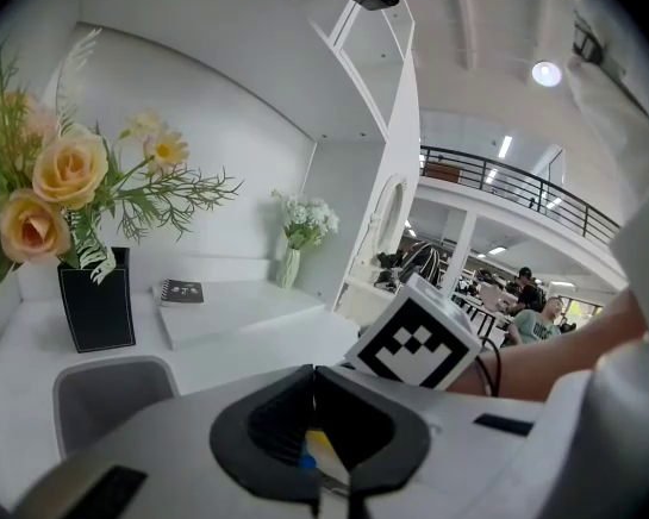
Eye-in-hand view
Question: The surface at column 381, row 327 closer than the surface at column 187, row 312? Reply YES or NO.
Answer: YES

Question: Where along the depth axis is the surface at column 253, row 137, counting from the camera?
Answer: The depth is 0.400 metres.

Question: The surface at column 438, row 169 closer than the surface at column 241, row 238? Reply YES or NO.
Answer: NO

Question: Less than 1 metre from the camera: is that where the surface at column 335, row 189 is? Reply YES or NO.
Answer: YES

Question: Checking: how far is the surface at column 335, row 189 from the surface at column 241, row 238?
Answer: They're about 0.306 metres apart.

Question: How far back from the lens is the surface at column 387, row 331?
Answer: That's 0.105 metres.

